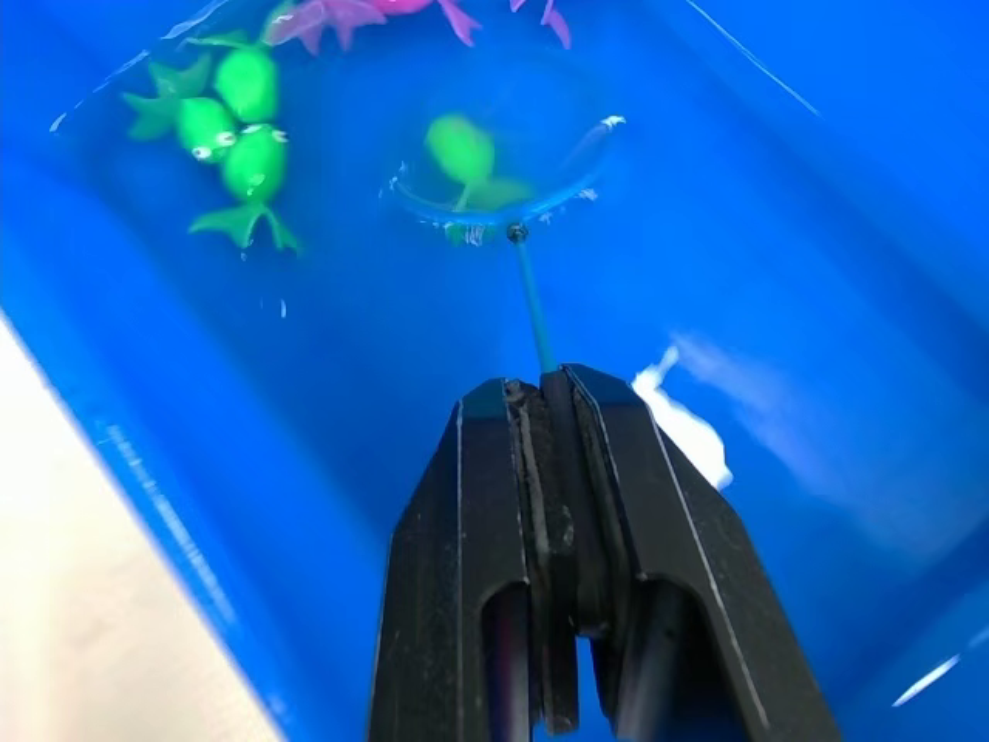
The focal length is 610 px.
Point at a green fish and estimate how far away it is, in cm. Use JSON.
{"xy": [252, 169], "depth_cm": 17.2}
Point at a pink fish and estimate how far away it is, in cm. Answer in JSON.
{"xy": [280, 31], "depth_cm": 18.6}
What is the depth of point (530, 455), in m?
0.072
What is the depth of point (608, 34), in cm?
19.0
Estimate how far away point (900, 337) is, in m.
0.163
